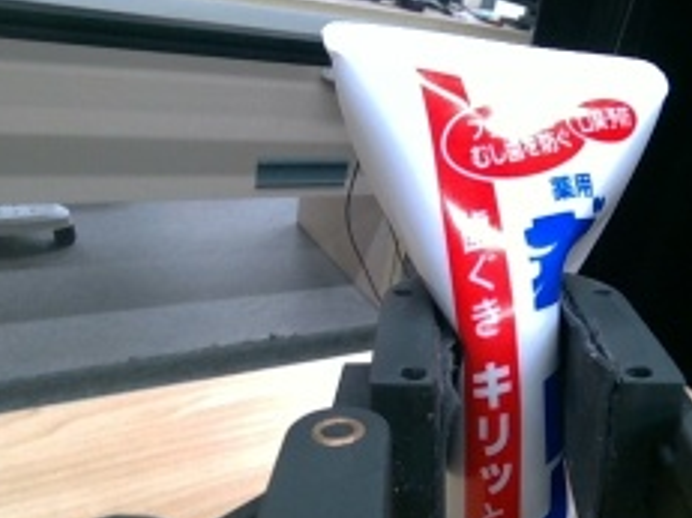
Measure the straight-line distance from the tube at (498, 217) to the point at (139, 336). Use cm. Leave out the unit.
148.5
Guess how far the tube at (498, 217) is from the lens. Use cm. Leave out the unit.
9.1
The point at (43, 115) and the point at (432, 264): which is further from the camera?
point at (43, 115)
